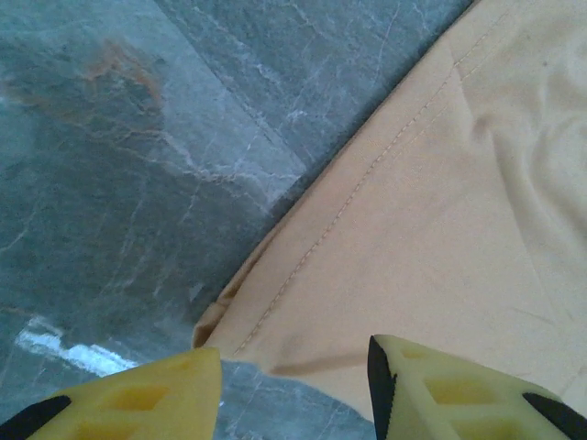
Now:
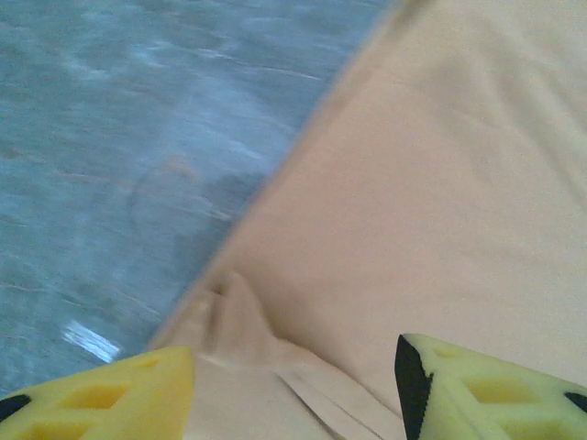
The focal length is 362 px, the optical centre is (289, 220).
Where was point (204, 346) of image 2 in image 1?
hidden
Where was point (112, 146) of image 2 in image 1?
out of view
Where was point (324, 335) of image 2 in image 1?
[318, 344]
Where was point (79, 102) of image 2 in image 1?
out of view
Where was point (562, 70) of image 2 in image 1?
out of view
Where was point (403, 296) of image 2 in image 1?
[411, 293]
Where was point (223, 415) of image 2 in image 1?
out of view
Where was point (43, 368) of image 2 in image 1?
out of view
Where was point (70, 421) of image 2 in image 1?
on the gripper
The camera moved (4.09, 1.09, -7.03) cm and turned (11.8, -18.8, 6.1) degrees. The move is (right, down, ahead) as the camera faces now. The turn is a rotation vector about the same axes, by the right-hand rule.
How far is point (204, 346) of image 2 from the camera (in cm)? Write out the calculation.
Same point in image 1: hidden, so can't triangulate
Depth ~ 17.4 cm
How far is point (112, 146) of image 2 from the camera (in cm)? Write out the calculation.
Same point in image 1: out of view, so can't triangulate
Depth ~ 16.2 cm
